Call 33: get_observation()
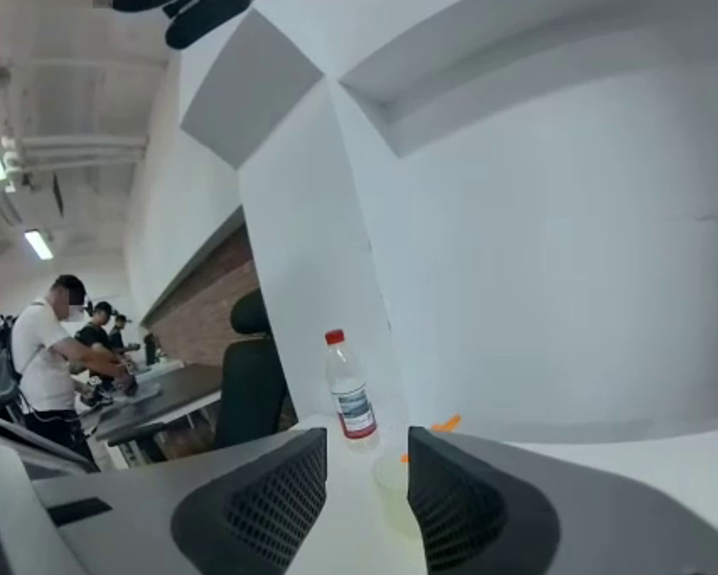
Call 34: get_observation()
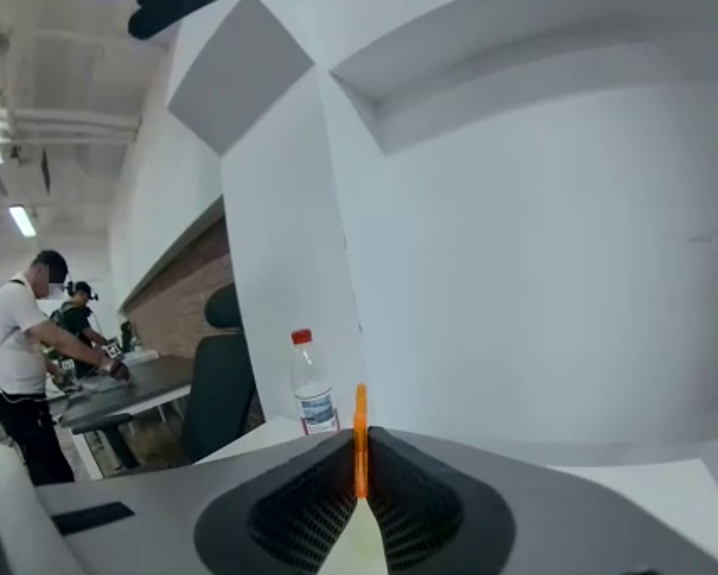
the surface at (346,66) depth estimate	0.399 m.
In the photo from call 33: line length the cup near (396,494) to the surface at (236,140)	0.756 m.
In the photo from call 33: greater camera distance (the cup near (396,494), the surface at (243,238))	The surface at (243,238).
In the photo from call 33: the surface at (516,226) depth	0.415 m.
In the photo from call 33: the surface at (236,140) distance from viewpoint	0.559 m.
